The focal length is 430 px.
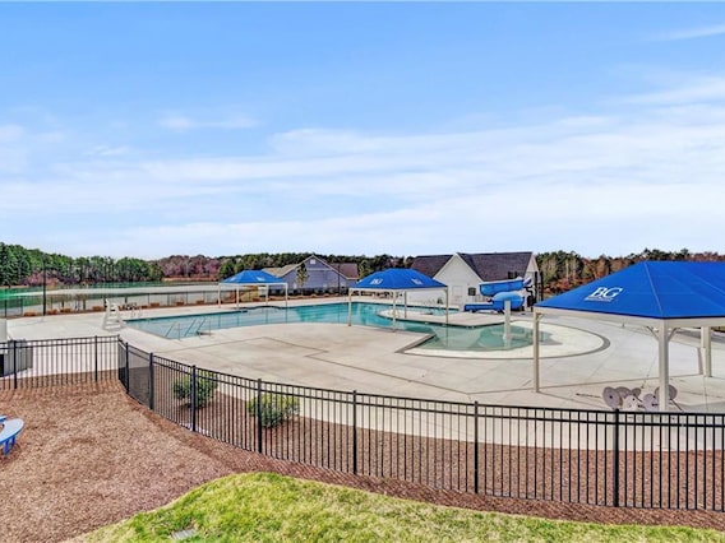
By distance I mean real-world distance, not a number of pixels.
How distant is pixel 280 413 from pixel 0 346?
10.2 m

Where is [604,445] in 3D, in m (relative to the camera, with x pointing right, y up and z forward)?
(3.99, -2.88, 7.10)

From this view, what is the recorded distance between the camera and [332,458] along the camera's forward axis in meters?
7.33

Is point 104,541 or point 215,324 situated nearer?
point 104,541

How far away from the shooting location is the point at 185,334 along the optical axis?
2159 centimetres

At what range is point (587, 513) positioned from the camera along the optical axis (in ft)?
18.0

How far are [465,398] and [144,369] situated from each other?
946 cm

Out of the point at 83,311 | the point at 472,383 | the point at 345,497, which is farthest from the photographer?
the point at 83,311

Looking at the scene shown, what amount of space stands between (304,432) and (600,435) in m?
5.78

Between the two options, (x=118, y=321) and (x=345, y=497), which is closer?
(x=345, y=497)

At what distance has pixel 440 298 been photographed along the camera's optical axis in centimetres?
3910

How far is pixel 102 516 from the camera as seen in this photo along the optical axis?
5.56 m

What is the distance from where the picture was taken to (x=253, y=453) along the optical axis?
7.48 meters

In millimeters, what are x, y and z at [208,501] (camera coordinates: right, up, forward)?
(-2092, -3142, 5874)

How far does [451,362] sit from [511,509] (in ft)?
30.0

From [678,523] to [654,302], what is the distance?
5.44m

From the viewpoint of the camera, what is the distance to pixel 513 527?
517cm

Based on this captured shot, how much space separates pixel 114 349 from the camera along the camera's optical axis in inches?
708

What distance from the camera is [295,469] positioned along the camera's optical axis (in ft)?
22.4

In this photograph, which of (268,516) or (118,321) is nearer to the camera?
(268,516)

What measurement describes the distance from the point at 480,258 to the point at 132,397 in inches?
1371

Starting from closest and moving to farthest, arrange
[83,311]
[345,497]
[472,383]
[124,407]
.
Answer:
1. [345,497]
2. [124,407]
3. [472,383]
4. [83,311]

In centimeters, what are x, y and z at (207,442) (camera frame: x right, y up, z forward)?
(-285, -317, 795)
